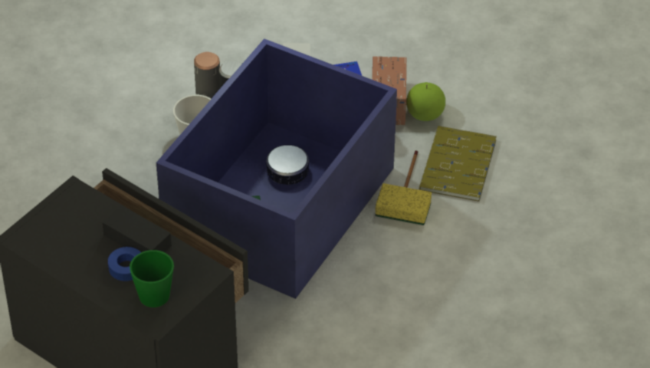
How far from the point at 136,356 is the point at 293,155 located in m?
0.714

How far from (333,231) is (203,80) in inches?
18.16

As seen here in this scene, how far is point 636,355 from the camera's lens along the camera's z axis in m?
3.650

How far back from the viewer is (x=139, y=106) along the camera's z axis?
410.7cm

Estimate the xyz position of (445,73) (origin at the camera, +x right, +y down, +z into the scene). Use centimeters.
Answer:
(25.6, -23.4, 418.1)

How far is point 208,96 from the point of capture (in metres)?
4.051

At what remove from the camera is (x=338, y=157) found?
3696 millimetres

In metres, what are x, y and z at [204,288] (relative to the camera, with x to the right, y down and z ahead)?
(-0.209, 0.181, 3.400)

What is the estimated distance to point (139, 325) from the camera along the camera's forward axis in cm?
334.3

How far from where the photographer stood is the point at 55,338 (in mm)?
3555

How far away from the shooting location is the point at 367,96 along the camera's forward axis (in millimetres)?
3866

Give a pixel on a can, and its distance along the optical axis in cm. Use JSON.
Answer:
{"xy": [207, 73], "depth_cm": 400.5}

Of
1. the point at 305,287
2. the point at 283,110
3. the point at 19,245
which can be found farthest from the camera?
the point at 283,110

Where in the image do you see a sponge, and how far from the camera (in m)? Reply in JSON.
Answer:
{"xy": [403, 204], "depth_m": 3.871}

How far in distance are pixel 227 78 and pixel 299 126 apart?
18.0cm

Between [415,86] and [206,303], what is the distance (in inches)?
34.02

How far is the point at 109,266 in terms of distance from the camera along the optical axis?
3.412 meters

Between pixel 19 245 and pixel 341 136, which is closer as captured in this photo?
pixel 19 245

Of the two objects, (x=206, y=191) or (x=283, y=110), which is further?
(x=283, y=110)
